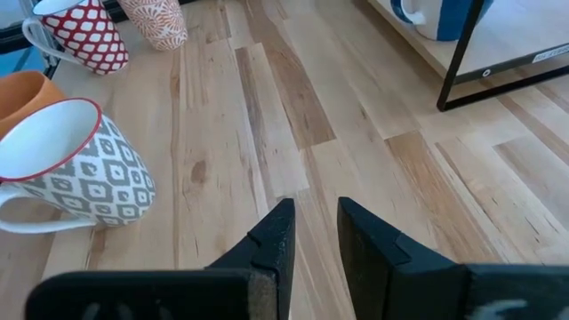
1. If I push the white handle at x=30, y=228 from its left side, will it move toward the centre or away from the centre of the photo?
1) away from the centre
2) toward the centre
2
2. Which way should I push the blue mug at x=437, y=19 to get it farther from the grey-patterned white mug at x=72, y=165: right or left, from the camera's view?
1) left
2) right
2
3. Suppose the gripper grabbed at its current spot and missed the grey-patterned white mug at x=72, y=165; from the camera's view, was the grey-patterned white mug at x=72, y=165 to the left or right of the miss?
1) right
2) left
2
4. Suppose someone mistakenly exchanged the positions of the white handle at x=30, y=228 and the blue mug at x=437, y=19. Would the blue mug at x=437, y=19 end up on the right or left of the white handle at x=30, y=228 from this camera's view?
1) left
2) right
1
